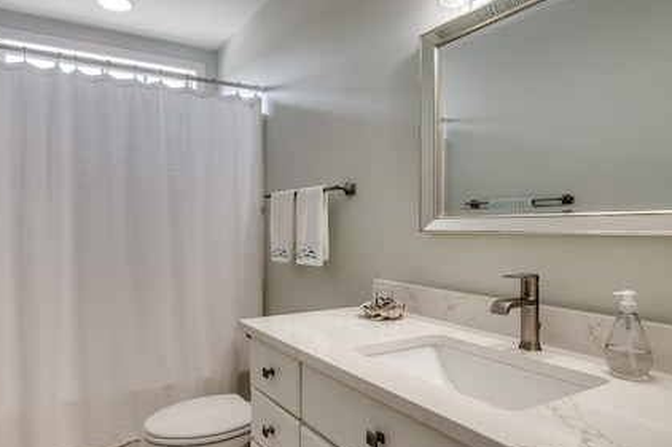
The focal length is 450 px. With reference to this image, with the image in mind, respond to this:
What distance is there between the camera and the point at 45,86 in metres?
1.94

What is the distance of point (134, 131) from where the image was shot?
2.17 meters

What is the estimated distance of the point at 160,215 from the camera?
2.22 metres

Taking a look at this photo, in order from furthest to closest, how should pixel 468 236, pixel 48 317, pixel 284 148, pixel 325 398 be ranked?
pixel 284 148
pixel 48 317
pixel 468 236
pixel 325 398

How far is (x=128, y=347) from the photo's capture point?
2148mm

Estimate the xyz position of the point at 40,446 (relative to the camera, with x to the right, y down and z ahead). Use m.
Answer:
(-1.34, 1.01, 1.93)

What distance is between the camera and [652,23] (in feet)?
3.44

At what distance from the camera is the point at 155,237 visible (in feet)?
7.25

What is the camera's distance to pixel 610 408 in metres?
0.81

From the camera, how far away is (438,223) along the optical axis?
59.3 inches

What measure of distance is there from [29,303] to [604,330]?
2120mm

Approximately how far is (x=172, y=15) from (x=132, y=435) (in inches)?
91.3

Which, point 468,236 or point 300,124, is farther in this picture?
point 300,124

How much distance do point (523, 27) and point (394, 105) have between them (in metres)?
0.50

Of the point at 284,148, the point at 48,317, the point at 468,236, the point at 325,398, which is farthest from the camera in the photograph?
the point at 284,148

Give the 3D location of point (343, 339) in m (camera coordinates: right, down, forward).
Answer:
(0.01, 0.31, 1.24)

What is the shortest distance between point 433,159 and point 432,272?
371 millimetres

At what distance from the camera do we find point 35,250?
191 cm

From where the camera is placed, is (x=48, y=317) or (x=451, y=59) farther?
(x=48, y=317)

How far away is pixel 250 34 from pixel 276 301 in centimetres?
160

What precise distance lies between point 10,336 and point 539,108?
86.8 inches

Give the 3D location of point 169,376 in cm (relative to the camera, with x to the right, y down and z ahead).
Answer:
(-86, 78, 225)
